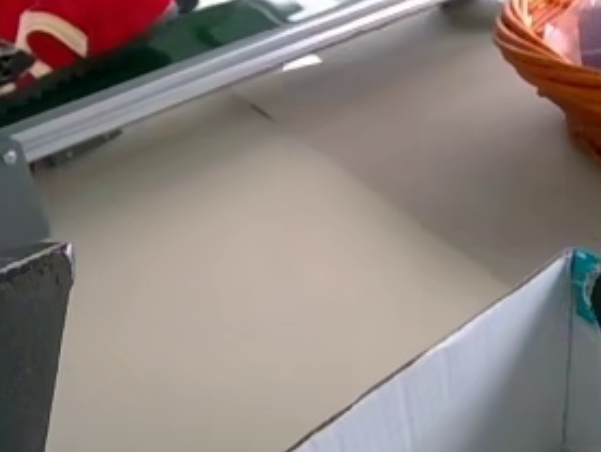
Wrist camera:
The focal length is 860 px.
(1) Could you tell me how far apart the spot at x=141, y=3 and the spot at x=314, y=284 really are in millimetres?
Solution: About 209 mm
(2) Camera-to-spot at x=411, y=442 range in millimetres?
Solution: About 241 mm
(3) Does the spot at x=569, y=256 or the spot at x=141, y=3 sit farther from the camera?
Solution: The spot at x=141, y=3
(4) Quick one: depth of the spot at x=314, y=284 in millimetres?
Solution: About 406 mm
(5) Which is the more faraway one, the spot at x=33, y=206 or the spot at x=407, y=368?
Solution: The spot at x=33, y=206
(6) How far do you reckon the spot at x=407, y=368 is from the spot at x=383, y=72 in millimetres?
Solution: About 423 mm
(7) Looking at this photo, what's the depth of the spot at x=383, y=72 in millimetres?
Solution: About 624 mm
